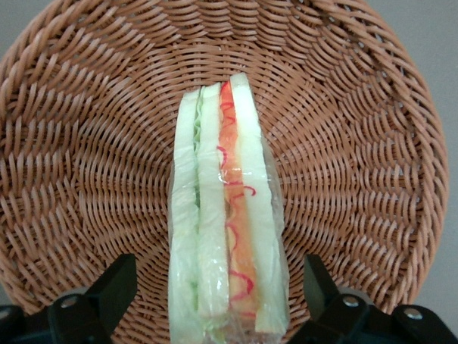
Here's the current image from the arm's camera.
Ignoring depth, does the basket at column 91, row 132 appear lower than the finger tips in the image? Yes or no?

No.

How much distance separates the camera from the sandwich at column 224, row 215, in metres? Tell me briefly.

0.130 m.

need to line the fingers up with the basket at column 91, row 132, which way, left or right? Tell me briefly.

Easy: left.

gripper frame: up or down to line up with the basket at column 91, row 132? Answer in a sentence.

In the gripper's own frame, pointing straight at the basket at column 91, row 132 requires the gripper to move up.

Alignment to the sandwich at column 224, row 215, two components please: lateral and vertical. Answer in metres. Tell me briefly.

About 0.003 m to the right and 0.036 m up.

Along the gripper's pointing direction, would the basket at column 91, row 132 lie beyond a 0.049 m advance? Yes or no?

yes

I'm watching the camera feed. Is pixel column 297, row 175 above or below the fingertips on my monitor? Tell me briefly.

Pixel column 297, row 175 appears above the fingertips in the photo.

